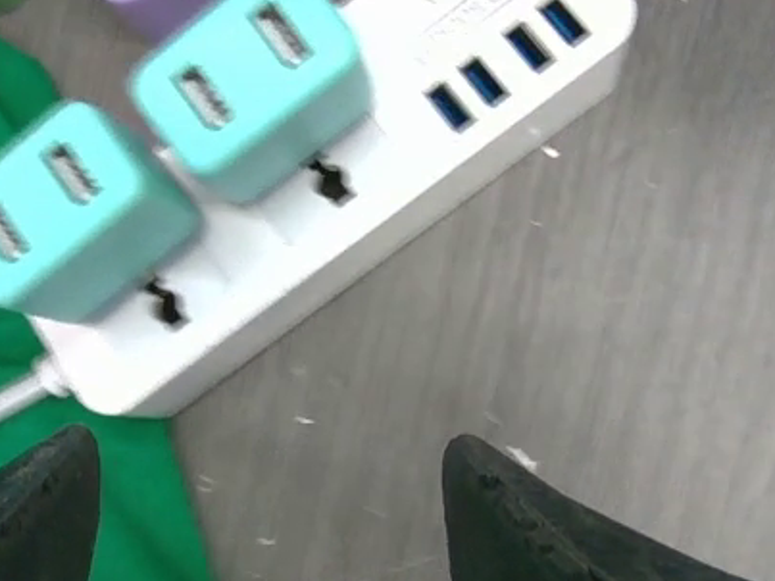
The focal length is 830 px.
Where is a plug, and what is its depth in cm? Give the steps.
Position in the image: (250, 91)
Endpoints: (174, 152), (343, 18)
Size in pixels = √((343 − 174)² + (152 − 18)²) = 216 px
True size ≈ 3.9 cm
Distance = focal length × true size ÷ size in pixels = 830 × 3.9 ÷ 216 = 15.0 cm
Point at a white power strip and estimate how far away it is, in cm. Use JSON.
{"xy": [279, 254], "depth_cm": 19.5}
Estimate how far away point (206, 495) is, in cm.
23.2
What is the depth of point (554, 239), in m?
0.212
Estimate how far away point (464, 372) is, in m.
0.215
